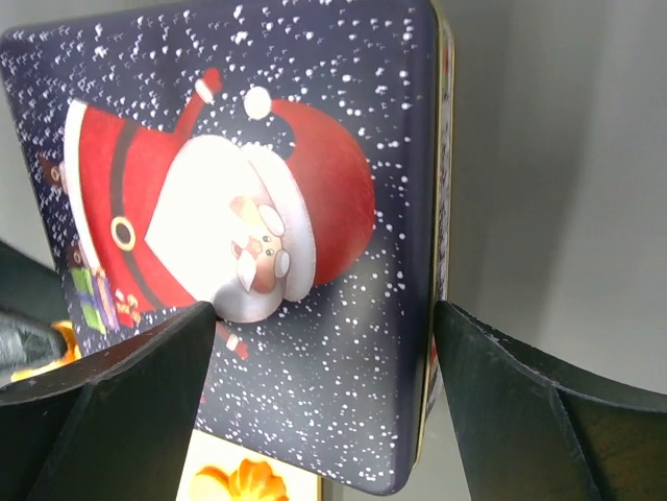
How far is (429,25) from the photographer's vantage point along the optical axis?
4.02 inches

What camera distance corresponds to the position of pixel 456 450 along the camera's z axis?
7.65 inches

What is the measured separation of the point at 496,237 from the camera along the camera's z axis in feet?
0.54

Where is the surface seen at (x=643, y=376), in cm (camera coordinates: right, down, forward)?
(11.3, 4.7, 15.2)

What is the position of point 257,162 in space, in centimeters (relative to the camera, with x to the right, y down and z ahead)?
(-2.6, -2.7, 12.6)

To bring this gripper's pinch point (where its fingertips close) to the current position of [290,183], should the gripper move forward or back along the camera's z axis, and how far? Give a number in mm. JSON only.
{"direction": "back", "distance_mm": 25}

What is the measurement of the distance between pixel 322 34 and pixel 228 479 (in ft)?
0.89

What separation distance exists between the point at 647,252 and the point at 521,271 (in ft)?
0.14

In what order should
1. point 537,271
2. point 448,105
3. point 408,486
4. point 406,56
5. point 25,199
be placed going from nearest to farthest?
point 406,56 → point 448,105 → point 537,271 → point 408,486 → point 25,199

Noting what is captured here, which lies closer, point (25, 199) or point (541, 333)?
point (541, 333)

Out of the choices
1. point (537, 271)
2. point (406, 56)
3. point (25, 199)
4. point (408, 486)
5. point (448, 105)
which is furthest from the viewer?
point (25, 199)

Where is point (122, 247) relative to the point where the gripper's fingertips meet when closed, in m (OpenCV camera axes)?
(-0.086, -0.021, 0.015)

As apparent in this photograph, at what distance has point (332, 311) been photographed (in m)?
0.13

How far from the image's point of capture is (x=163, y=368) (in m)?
0.10

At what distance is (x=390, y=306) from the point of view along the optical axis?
123 mm

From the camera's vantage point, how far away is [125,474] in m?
0.08

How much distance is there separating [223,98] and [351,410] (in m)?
0.11

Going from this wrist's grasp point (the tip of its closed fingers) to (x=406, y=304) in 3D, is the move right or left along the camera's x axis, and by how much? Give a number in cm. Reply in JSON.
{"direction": "right", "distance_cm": 2.3}

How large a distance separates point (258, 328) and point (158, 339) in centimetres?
4.7

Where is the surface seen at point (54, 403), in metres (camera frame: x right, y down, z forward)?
(-0.045, 0.024, 0.061)

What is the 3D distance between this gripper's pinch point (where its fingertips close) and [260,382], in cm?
4.0

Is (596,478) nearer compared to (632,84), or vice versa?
(596,478)

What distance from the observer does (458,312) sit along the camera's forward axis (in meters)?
0.12

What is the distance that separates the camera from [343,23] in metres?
0.11

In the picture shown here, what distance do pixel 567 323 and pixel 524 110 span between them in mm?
84

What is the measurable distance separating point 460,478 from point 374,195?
0.16 metres

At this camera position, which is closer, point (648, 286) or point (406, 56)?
point (406, 56)
